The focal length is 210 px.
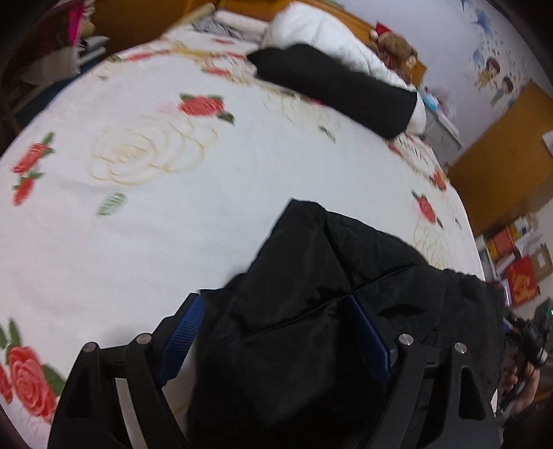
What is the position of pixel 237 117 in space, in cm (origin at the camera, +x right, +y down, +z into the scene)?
(-6.5, -21.7, 33.8)

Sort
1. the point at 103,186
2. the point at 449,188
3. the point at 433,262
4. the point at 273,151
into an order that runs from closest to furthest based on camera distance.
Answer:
the point at 103,186, the point at 273,151, the point at 433,262, the point at 449,188

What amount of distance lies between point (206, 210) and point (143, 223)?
7.3cm

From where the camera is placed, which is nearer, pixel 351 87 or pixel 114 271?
pixel 114 271

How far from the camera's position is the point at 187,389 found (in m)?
0.134

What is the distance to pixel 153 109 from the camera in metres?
0.283

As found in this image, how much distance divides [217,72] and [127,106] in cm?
28.9

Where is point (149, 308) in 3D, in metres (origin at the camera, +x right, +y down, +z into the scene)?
(-0.110, 0.063, 0.158)

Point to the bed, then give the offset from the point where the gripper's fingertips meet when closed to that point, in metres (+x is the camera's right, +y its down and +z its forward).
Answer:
[207,193], offset (-0.076, -0.086, 0.107)

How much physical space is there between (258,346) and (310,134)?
39.6 centimetres

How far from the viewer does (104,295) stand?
14.4 cm

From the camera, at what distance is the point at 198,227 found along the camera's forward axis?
214mm

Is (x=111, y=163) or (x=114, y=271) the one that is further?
(x=111, y=163)

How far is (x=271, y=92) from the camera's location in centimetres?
44.2

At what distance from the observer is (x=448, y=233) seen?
1.525 ft

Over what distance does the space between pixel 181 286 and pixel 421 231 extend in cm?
47.1

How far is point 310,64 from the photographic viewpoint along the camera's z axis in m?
0.455

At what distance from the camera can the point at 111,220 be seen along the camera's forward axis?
17.9 cm

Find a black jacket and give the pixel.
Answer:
(311, 311)
